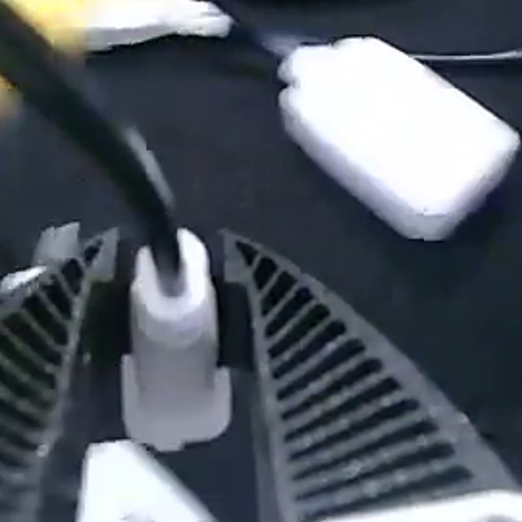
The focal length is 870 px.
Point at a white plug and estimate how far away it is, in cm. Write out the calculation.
Position in the image: (386, 126)
Endpoints: (290, 56), (482, 199)
Span in the image = sqrt((482 - 290)^2 + (199 - 56)^2) = 239 px
Real span ≈ 6.1 cm
Depth = focal length * real span / span in the image = 870 * 6.1 / 239 = 22.2 cm
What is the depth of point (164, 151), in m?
0.237
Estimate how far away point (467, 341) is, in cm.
20.7
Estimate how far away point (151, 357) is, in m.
0.118
